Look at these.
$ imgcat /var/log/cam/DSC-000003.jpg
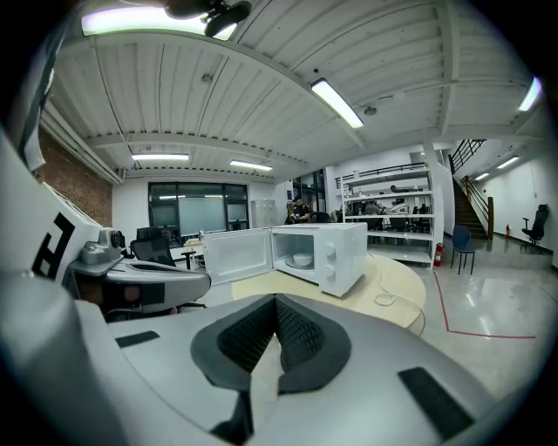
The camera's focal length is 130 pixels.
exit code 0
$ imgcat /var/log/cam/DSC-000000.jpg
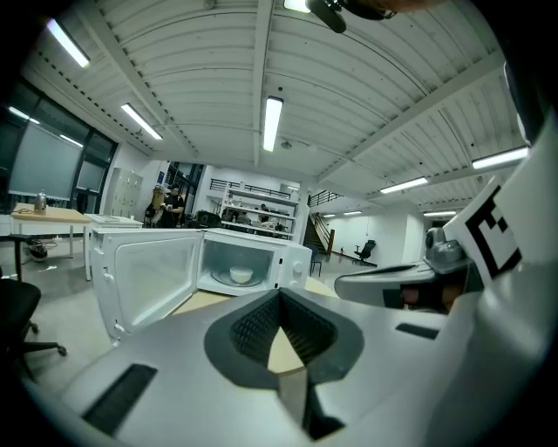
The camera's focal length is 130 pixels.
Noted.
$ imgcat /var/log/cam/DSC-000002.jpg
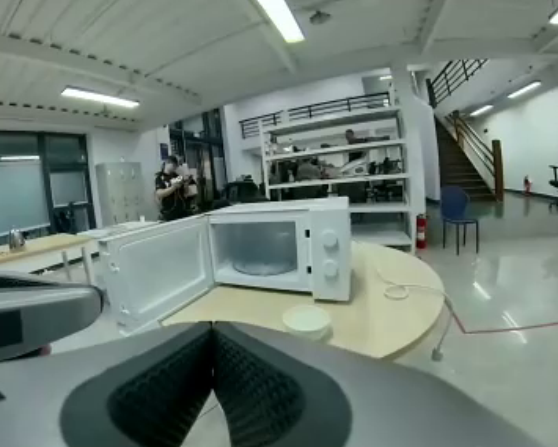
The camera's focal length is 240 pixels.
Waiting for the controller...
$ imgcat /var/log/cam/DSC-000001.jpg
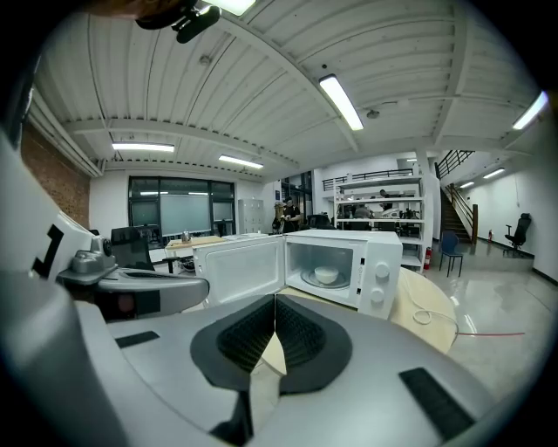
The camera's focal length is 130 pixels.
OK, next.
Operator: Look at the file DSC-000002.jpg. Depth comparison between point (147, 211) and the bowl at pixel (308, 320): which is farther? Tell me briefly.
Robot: Farther: point (147, 211)
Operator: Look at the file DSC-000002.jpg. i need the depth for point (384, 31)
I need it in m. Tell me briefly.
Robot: Close to 2.66 m.
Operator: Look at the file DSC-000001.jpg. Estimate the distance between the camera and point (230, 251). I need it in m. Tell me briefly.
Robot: About 0.43 m from the camera.
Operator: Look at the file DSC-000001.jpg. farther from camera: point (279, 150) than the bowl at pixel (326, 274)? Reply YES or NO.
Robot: YES
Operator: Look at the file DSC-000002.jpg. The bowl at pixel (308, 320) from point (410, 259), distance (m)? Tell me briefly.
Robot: Approximately 0.61 m.
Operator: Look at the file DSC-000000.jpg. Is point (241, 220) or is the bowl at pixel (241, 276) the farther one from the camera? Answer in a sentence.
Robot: I think point (241, 220).
